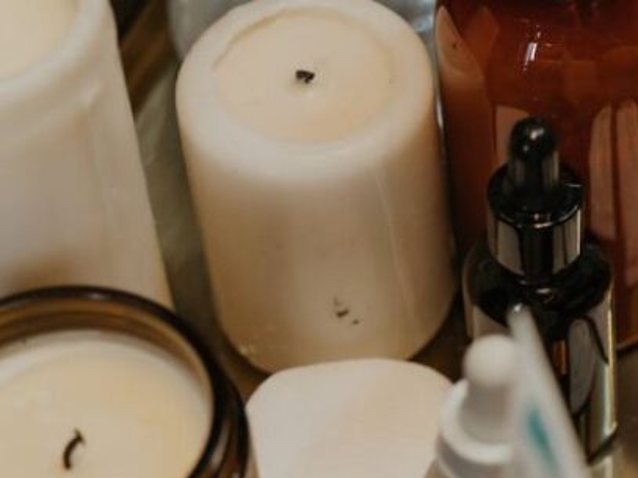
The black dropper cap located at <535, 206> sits 65cm from the camera.
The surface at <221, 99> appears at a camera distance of 70cm.
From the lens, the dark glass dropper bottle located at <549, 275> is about 67cm away.
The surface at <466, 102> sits 70cm from the camera.
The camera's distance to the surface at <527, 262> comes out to 66cm.
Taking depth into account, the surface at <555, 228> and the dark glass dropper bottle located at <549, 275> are 2cm apart.
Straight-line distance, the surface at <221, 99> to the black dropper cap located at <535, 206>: 10cm.
